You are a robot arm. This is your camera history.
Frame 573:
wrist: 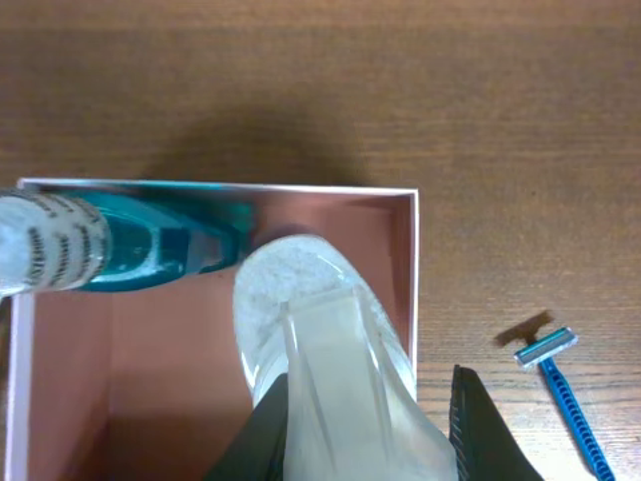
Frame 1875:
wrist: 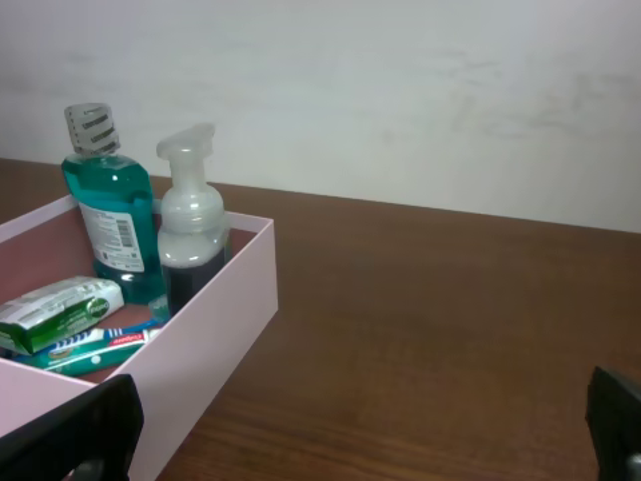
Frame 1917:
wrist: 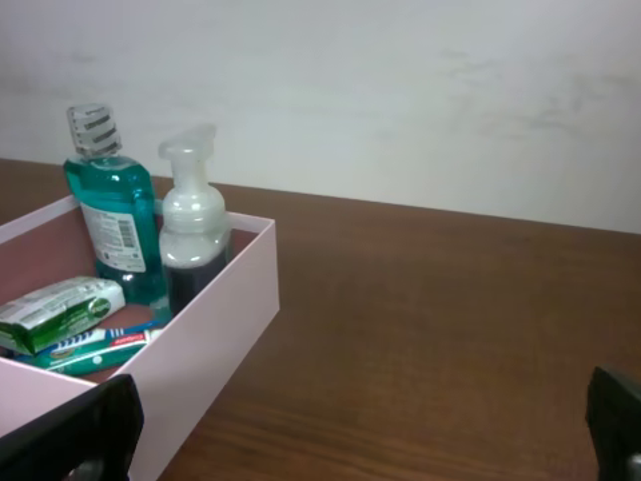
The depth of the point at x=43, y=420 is 3.0 inches.
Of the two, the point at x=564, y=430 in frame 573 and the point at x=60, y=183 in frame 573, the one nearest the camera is the point at x=60, y=183 in frame 573.
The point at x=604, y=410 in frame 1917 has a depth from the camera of 3.3 inches.
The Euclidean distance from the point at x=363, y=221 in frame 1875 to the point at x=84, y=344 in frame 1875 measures 13.7 inches.
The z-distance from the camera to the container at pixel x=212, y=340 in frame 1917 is 11.4 inches.
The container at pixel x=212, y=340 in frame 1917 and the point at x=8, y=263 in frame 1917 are 7.5 inches apart.
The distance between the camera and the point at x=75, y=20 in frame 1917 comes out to 24.7 inches.
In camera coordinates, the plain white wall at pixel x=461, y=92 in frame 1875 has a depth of 21.0 inches.
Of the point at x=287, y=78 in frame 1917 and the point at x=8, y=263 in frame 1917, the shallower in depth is the point at x=8, y=263 in frame 1917.
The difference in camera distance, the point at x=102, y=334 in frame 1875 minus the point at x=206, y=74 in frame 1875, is -10.6 inches.
